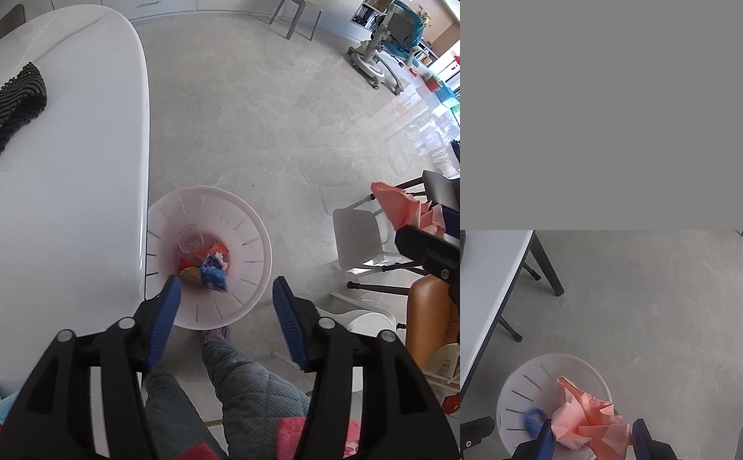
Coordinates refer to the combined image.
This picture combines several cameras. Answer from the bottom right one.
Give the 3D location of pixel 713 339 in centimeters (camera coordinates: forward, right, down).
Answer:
(99.4, 56.6, -3.8)

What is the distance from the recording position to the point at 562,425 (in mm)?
106

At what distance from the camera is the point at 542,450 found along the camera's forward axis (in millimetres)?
84

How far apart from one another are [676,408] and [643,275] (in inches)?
29.18

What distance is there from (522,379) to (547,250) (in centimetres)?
114.2

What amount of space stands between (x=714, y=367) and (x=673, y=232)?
1.007 m

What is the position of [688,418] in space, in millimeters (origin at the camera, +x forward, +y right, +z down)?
(851, 384, 310)

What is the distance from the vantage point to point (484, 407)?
0.931 metres

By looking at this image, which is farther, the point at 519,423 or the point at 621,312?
the point at 621,312

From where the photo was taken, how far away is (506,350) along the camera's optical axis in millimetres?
1048

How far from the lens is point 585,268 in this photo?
4.019 ft

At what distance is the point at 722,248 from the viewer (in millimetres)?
1272

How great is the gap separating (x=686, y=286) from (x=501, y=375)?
110.0 centimetres

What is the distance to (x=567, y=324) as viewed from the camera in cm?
107.5

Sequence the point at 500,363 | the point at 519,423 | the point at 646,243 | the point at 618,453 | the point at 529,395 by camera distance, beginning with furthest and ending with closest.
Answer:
the point at 646,243 → the point at 500,363 → the point at 529,395 → the point at 519,423 → the point at 618,453

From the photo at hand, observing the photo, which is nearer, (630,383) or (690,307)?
(630,383)

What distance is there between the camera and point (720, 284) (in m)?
1.137

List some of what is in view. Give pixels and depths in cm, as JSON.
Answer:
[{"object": "crumpled pink paper", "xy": [590, 424], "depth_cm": 11.3}]
